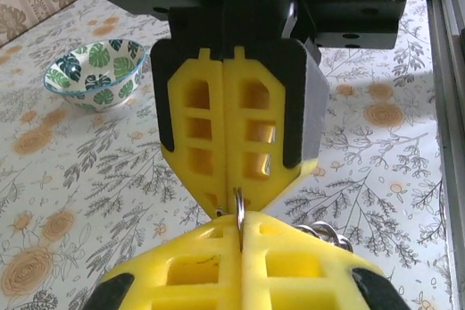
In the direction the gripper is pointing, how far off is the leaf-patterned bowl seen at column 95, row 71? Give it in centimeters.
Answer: Approx. 37.2cm
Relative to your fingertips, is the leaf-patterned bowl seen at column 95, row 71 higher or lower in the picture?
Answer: Higher
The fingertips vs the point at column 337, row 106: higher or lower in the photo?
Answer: Lower
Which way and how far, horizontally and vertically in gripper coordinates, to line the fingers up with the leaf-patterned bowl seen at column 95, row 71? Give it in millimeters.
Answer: 194mm left; 93mm down
